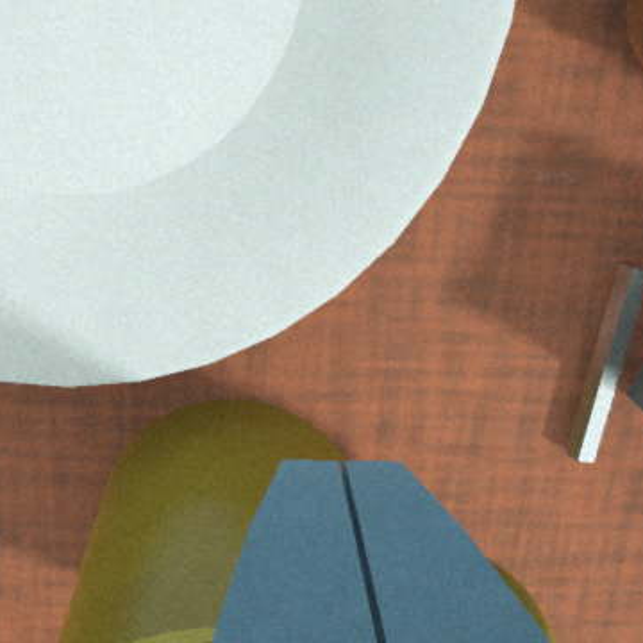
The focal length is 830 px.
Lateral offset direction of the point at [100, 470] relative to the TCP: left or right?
Should be left.
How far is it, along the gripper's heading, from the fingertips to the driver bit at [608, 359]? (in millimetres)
Something like 117 mm.
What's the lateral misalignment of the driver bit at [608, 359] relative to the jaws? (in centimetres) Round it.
Approximately 8 cm right.
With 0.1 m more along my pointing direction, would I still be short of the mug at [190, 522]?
no
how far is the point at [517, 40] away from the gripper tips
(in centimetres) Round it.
The gap is 14 cm.
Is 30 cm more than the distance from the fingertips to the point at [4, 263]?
yes
